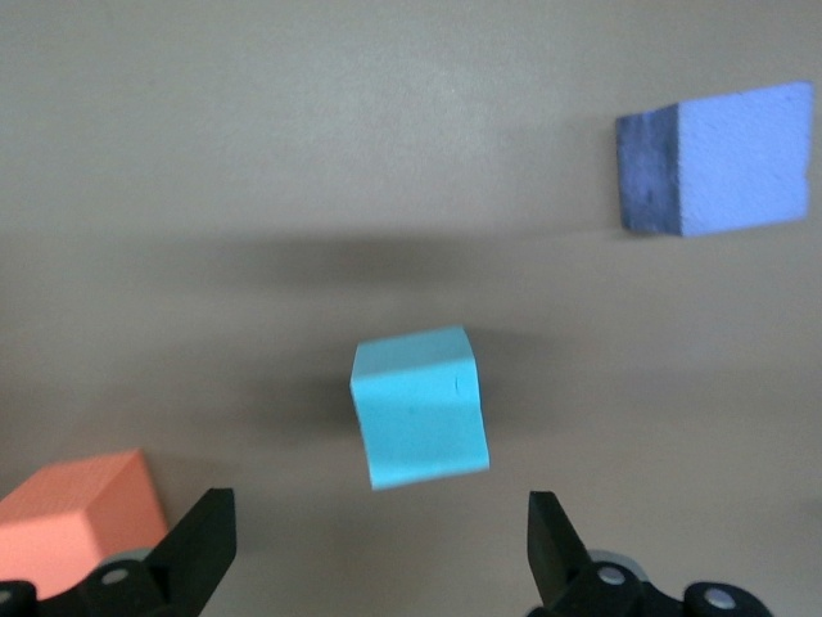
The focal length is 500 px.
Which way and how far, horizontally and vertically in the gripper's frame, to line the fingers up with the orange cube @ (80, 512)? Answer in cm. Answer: left: 15.8 centimetres, then down: 4.4 centimetres
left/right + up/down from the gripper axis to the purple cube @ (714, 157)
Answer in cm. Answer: right: 14.3 centimetres, then up: 12.6 centimetres
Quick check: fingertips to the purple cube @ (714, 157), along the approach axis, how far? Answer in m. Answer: roughly 0.065 metres
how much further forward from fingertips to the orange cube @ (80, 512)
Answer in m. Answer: roughly 0.079 metres
